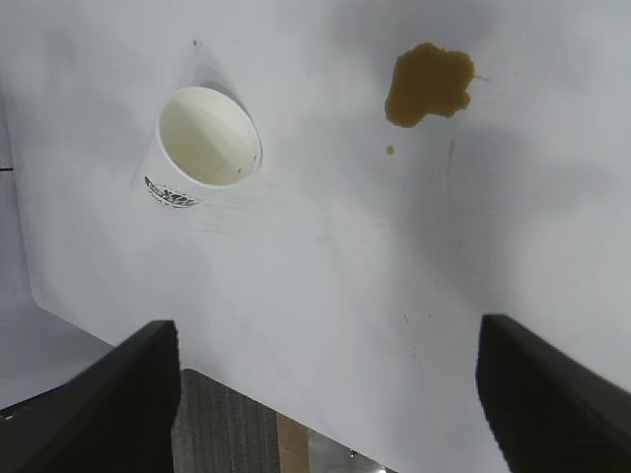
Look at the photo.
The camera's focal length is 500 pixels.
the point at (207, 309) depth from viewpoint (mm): 475
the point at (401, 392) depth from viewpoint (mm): 363
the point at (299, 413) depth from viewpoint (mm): 429
